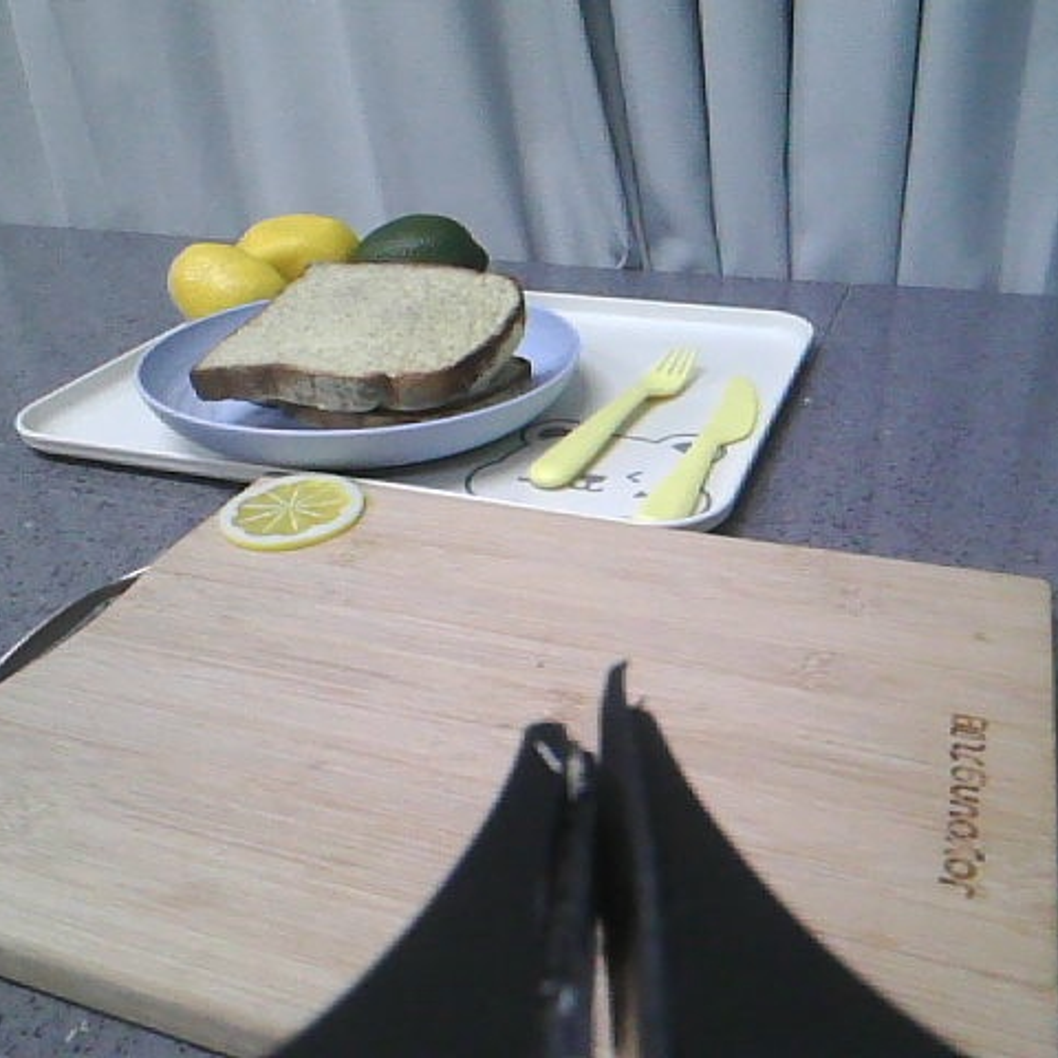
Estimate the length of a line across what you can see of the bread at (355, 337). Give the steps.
Physical size ≈ 14.3 cm
Edges: (230, 337), (521, 337)
Size in the image = 521 − 230 = 291 px
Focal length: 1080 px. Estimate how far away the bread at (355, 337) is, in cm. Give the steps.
Depth = focal length × physical size / size in the image = 1080 × 14.3 / 291 = 53.1 cm
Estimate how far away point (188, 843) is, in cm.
29.7
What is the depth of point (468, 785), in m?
0.31
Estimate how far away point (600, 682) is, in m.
0.35
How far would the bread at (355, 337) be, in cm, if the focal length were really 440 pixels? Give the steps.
Depth = focal length × physical size / size in the image = 440 × 14.3 / 291 = 21.6 cm
